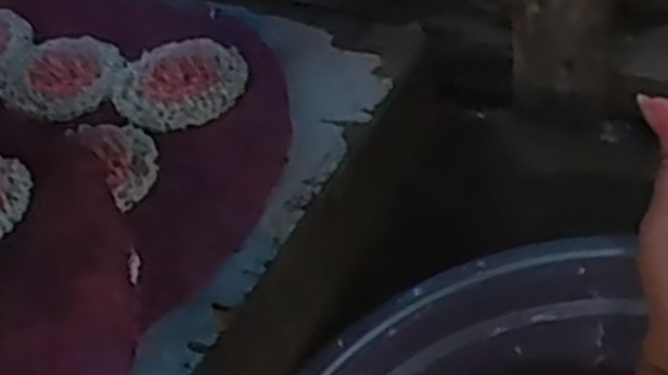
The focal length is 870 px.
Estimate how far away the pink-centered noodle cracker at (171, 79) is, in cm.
52.9
